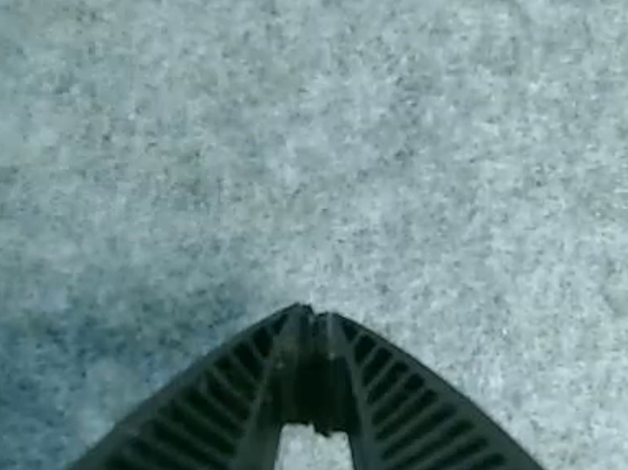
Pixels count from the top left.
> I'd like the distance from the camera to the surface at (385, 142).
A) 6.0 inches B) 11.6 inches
A
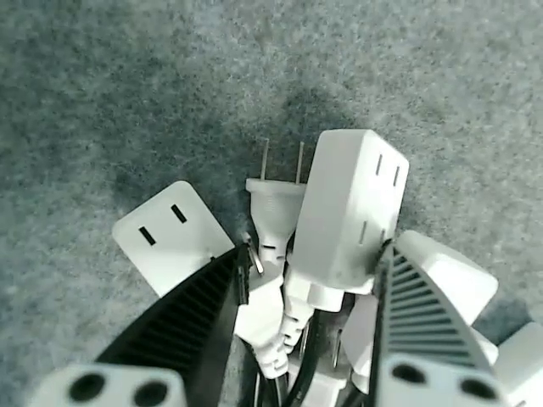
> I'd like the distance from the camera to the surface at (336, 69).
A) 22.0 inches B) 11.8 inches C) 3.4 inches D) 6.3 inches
D
